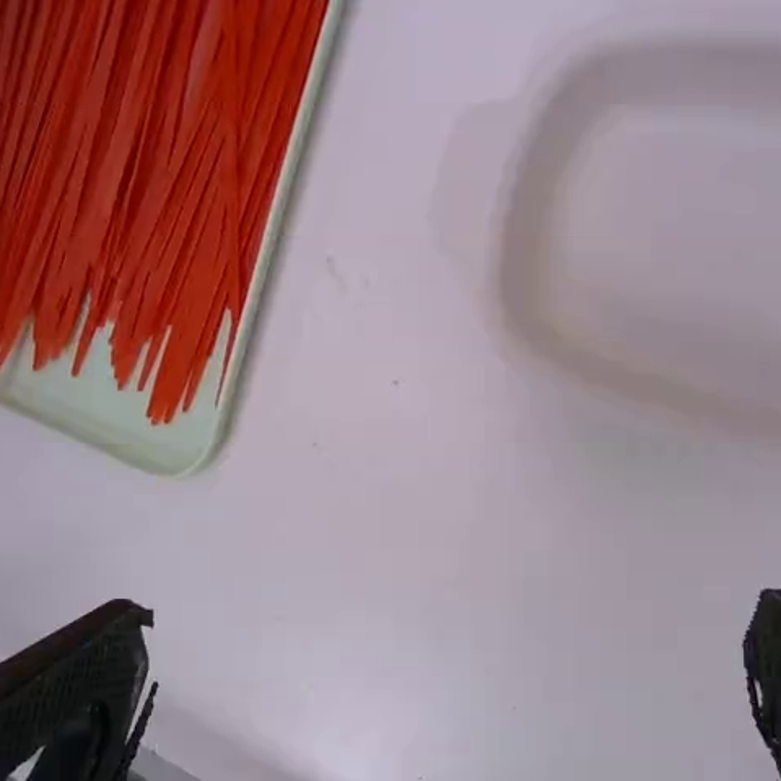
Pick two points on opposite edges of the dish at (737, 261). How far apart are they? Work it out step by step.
Real span ≈ 15.1 cm
Edge pixels: (727, 422), (748, 44)
Span in pixels = √((748 - 727)² + (422 - 44)²) = 379 px
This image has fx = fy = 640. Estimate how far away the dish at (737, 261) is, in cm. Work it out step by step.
Distance = focal length × real span / span in pixels = 640 × 15.1 / 379 = 25.5 cm
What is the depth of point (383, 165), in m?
0.295
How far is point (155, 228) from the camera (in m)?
0.322
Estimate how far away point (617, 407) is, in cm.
27.3
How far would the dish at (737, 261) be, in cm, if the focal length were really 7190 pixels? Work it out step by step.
Distance = focal length × real span / span in pixels = 7190 × 15.1 / 379 = 286.5 cm
